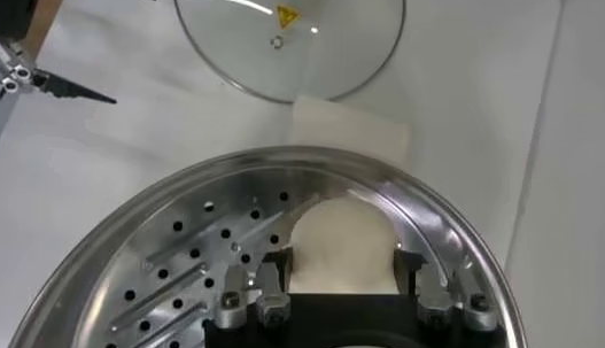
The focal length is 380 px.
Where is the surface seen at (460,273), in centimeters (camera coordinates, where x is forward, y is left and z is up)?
(17.1, -7.3, -4.6)

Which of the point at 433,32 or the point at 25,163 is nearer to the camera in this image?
the point at 25,163

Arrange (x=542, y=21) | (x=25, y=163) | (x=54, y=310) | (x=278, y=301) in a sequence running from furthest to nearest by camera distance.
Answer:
(x=542, y=21)
(x=25, y=163)
(x=54, y=310)
(x=278, y=301)

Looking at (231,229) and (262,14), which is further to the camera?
(262,14)

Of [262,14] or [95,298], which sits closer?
[95,298]

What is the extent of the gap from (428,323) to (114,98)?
0.40 metres

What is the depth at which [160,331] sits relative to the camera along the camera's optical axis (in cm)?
25.7

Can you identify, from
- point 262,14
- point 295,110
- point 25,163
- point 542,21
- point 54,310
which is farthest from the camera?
point 542,21

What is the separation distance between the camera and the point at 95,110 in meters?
0.41

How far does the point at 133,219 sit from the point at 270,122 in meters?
0.26

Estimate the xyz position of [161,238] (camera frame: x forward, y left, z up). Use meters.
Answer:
(0.260, 0.094, -0.043)

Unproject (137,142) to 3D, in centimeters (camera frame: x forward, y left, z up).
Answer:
(41.5, 17.5, 3.3)

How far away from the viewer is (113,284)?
0.25 meters

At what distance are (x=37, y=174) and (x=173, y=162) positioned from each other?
0.433 feet

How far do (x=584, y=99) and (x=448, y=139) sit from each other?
16.7cm

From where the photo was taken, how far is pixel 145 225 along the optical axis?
255 millimetres

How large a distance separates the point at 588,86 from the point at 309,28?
34.7 cm

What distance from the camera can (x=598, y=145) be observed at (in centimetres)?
39.6

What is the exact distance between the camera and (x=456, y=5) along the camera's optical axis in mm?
502

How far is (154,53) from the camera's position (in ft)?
1.42

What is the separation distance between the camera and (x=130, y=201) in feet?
0.64

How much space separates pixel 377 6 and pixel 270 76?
170 millimetres

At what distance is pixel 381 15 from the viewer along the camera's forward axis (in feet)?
1.58
